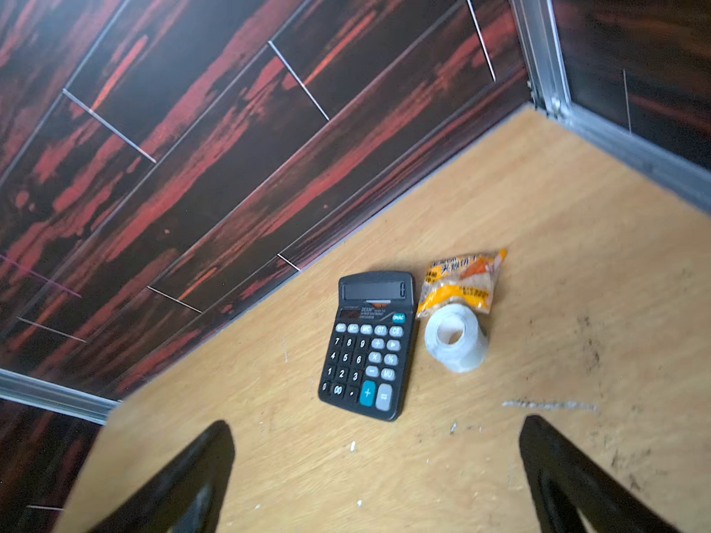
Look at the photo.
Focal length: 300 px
<question>does the point at <104, 241> exceed 1300 mm in distance from the camera
A) Yes
B) No</question>
<answer>B</answer>
<question>What's the distance from my viewpoint to the point at <121, 292>?
A) 153 mm
B) 597 mm
C) 379 mm
D) 241 mm</question>
<answer>B</answer>
<question>Checking: how far is the point at <455, 240> from my camera right now?
A) 210 mm
B) 362 mm
C) 1072 mm
D) 623 mm</question>
<answer>B</answer>
<question>From this vantage point, how far off is the point at <62, 45>?
A) 182 mm
B) 353 mm</question>
<answer>B</answer>
<question>Give the depth of the point at <207, 512> relative to the camera.
A) 213 mm
B) 135 mm
C) 85 mm</question>
<answer>C</answer>
<question>How far away from the viewer does the point at <566, 113> sit?
A) 412 mm
B) 722 mm</question>
<answer>A</answer>
